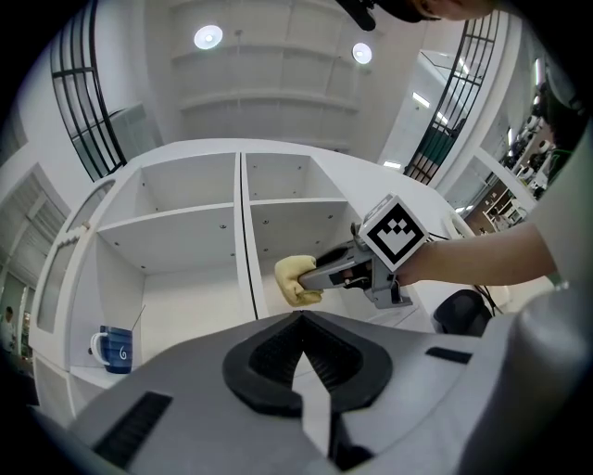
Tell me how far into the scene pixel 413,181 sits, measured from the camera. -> Maybe 1.332 m.
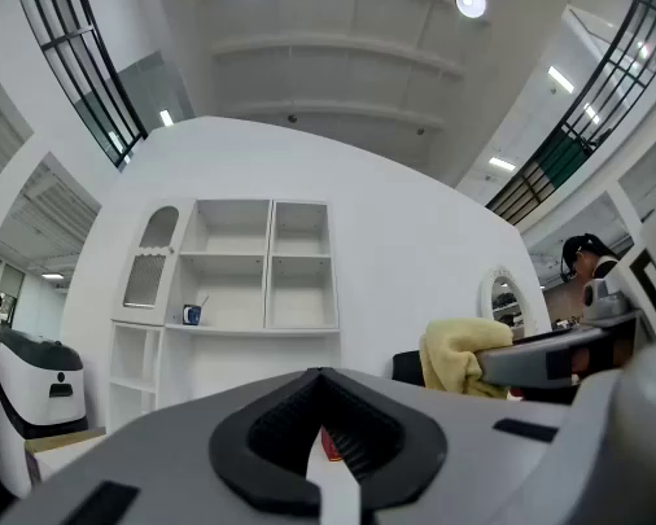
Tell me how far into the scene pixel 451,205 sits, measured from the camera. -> Maybe 1.501 m.
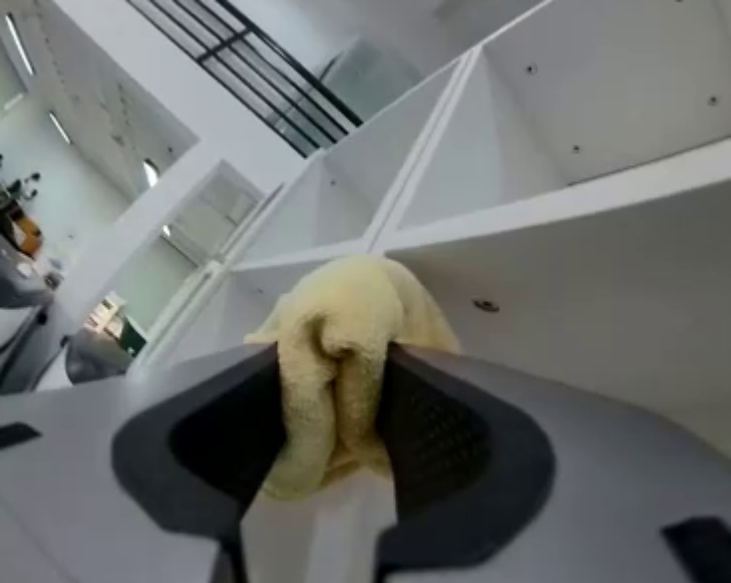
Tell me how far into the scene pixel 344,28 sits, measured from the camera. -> Maybe 2.422 m.
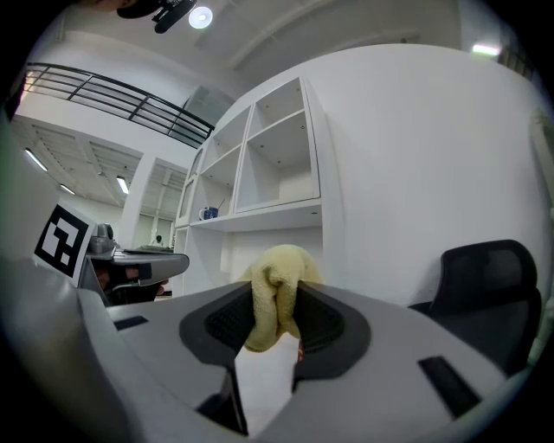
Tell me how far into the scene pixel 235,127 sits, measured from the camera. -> Maybe 0.709 m.
